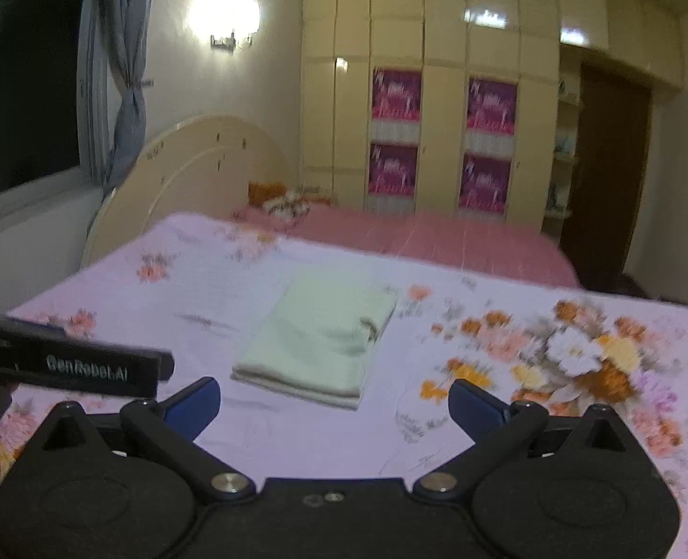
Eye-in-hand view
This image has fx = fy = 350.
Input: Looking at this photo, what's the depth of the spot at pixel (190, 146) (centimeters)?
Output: about 155 cm
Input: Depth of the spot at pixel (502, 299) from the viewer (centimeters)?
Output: about 70 cm
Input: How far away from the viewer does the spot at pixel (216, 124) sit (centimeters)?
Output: about 171 cm
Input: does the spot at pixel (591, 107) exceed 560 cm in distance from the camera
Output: no
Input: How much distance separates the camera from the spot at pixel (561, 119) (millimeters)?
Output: about 2416 mm
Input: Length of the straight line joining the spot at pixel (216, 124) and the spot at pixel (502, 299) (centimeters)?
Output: about 169 cm
